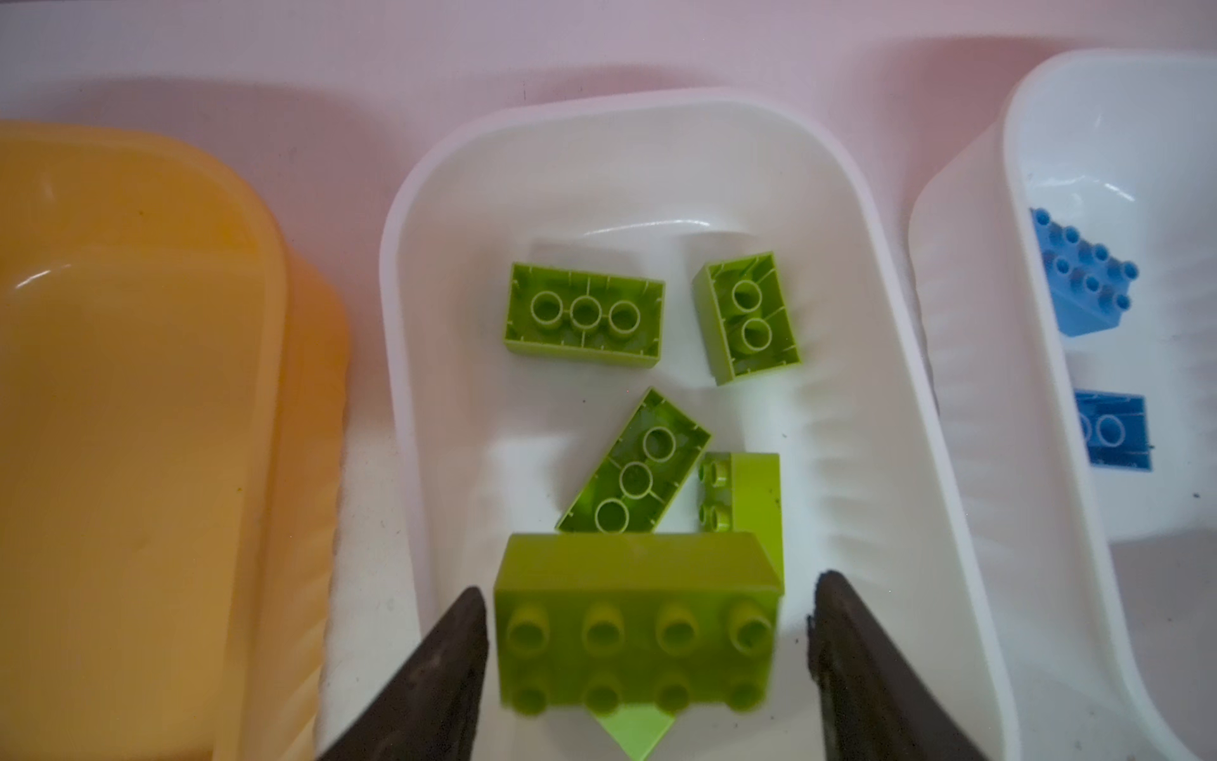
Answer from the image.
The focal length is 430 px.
> Would shifting the green lego @ 577,315 to the left, in the camera's view, reduce its clearance from the studs-up blue brick @ 1088,276?
Options: no | yes
no
> If a sheet were pulled sideways across the picture so it covered the studs-up blue brick @ 1088,276 before the green lego @ 577,315, which side would it come from, right or left?
Options: right | left
right
